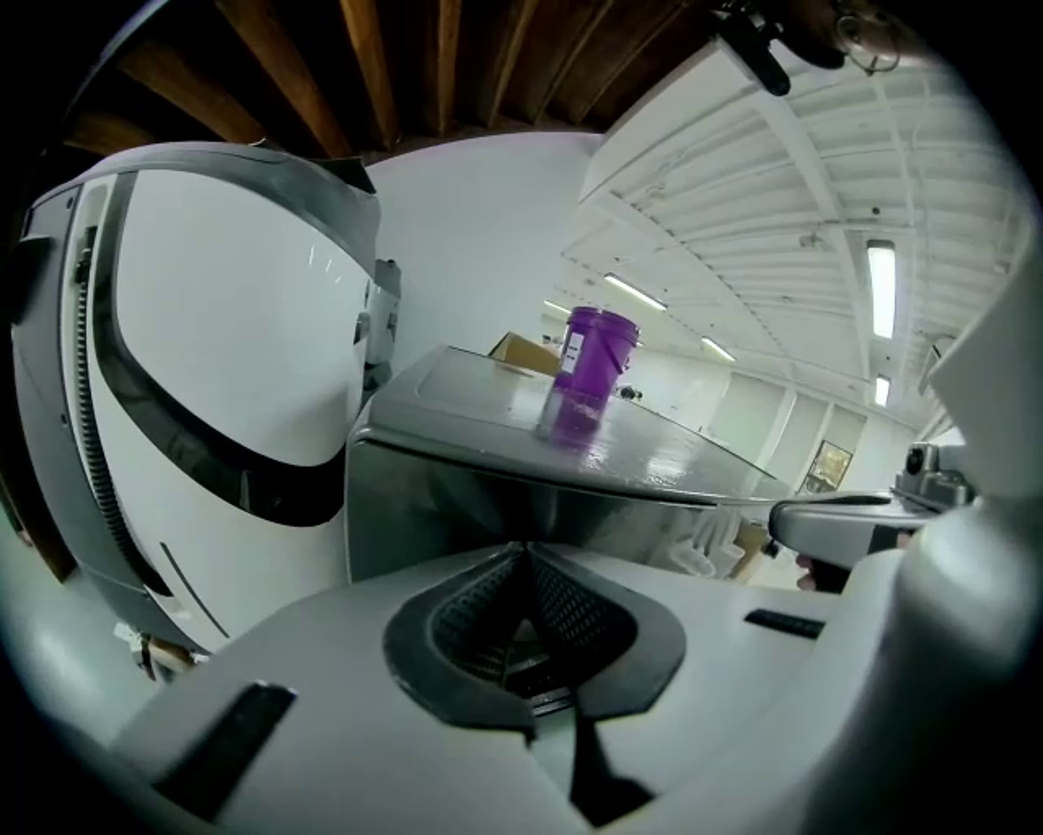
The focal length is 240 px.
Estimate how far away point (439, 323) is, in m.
1.33
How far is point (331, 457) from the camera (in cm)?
31.7
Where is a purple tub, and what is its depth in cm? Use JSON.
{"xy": [598, 340], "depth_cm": 48.0}
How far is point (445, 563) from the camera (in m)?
0.09
